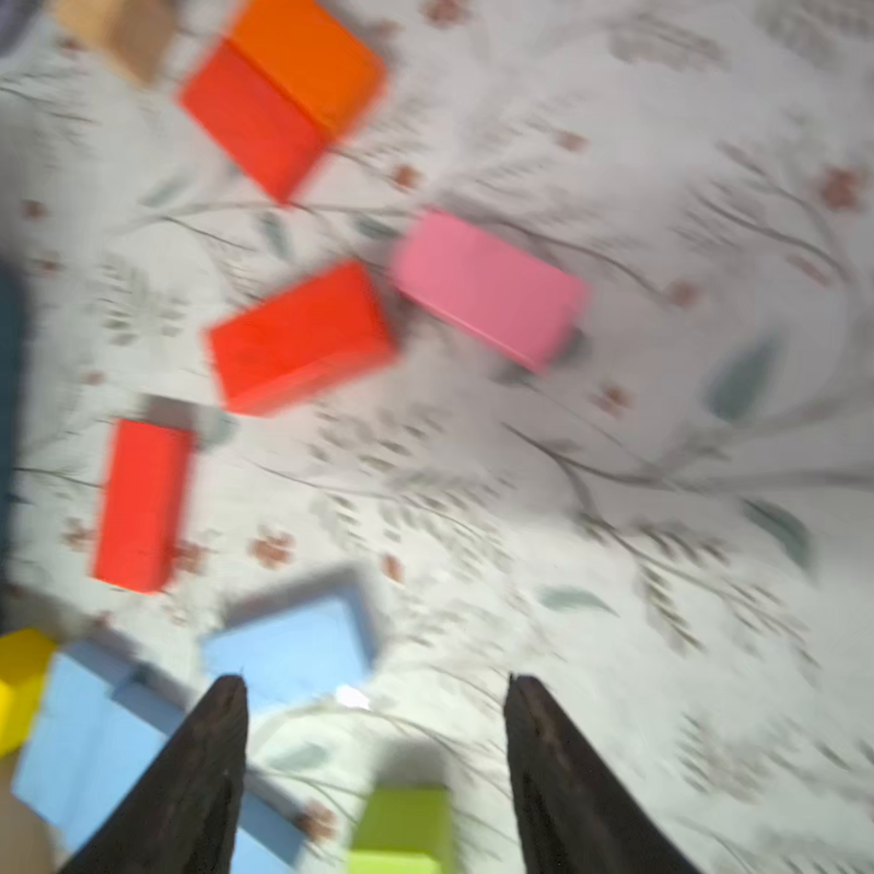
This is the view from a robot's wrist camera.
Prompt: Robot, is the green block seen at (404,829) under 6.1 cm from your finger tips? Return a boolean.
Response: False

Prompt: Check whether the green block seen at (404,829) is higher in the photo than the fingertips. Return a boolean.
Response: False

